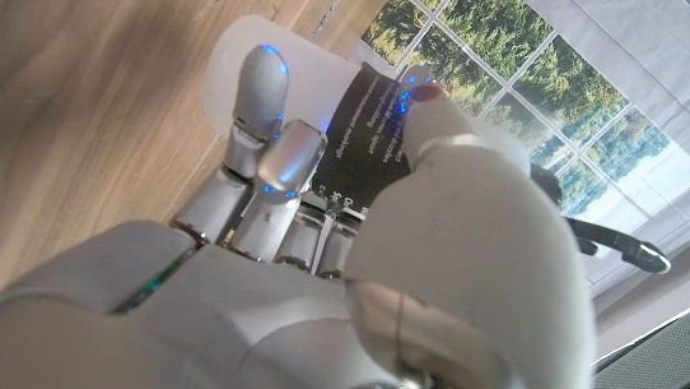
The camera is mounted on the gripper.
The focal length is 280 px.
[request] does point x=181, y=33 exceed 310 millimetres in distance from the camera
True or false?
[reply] False
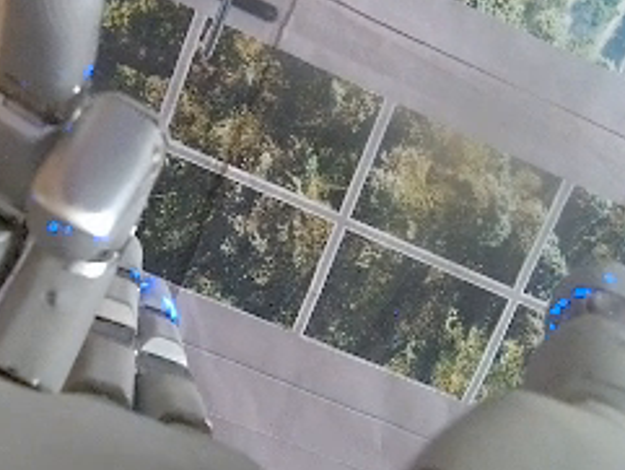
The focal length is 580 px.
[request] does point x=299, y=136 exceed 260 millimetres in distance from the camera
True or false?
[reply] True
